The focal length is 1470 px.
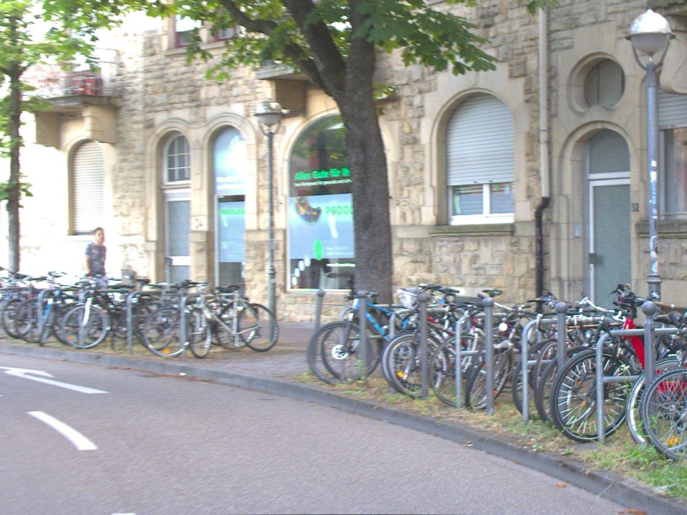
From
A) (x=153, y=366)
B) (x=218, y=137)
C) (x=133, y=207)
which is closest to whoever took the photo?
(x=153, y=366)

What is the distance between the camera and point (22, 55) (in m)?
26.6

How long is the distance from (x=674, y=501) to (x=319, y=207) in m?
18.0

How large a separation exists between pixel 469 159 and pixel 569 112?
107 inches

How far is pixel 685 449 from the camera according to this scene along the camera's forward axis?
10.1 m

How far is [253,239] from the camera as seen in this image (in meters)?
28.0

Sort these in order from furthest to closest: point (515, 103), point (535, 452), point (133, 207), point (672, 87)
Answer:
1. point (133, 207)
2. point (515, 103)
3. point (672, 87)
4. point (535, 452)

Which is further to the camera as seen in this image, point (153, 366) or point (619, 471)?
point (153, 366)

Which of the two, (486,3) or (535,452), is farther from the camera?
(486,3)

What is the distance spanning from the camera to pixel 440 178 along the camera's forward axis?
2357 centimetres

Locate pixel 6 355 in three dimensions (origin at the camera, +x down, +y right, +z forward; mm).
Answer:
(1523, -5287, 23038)

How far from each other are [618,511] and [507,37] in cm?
1378

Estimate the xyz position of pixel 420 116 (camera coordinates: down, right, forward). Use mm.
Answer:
(-2292, 1259, 24065)

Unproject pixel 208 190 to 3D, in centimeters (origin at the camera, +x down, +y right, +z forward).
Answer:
(-129, -263, 2866)

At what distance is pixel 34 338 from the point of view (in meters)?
23.6

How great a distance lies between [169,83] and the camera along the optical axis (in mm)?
29426

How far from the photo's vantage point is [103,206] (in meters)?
31.2

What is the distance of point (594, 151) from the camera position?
2076 centimetres

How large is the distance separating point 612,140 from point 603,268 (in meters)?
1.77

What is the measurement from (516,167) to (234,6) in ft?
16.1

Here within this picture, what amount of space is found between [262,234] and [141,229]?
3.80m

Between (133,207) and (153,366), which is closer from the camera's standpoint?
(153,366)

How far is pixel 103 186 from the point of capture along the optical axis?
102ft
